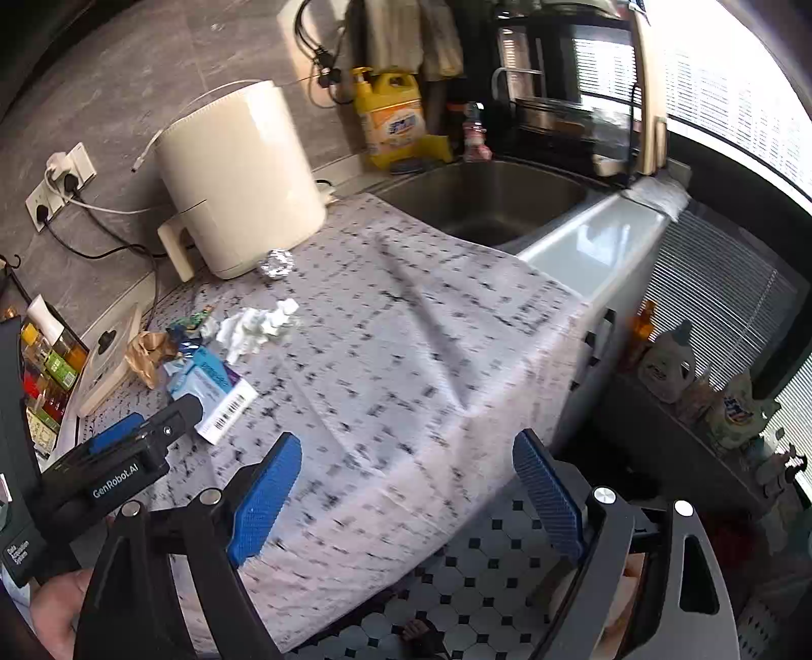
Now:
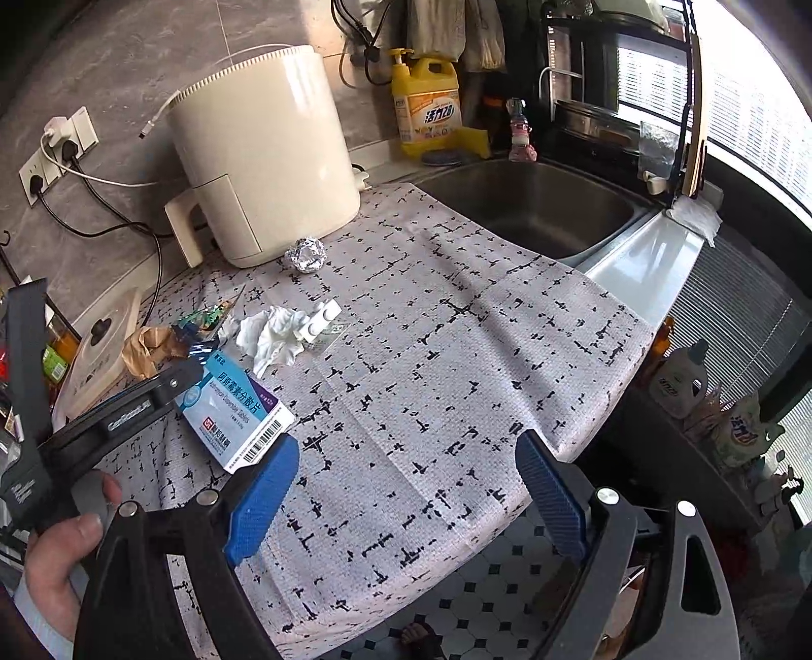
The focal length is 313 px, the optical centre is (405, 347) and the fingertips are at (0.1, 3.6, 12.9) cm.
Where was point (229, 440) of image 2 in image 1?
[205, 411]
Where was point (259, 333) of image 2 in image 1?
[233, 330]
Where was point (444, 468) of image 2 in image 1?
[365, 426]
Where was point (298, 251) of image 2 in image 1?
[268, 260]
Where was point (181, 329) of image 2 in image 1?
[173, 331]
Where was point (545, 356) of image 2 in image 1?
[465, 330]
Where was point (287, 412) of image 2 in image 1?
[251, 389]
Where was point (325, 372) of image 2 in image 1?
[283, 357]
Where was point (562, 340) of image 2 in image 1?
[483, 316]
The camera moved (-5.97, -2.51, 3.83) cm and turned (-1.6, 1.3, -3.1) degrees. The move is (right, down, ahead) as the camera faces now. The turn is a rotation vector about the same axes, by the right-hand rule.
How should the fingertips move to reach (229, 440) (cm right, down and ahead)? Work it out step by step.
Same point in image 1: (205, 411)
Lens distortion: too large to triangulate
Depth ~ 18.5 cm
Right of the camera ~ -12.1 cm
Down from the camera ~ 6.4 cm
From the fingertips = (right, down, depth) - fingertips = (-12.1, 6.4, 18.5) - (0.1, 3.6, 12.9) = (-12.2, 2.8, 5.6) cm
Between the fingers? no
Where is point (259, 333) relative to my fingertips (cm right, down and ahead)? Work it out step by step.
Same point in image 1: (233, 330)
Lens distortion: too large to triangulate
Depth ~ 26.6 cm
Right of the camera ~ -13.5 cm
Down from the camera ~ -1.3 cm
From the fingertips = (right, down, depth) - fingertips = (-13.5, -1.3, 26.6) - (0.1, 3.6, 12.9) = (-13.6, -4.9, 13.7) cm
Between the fingers? no
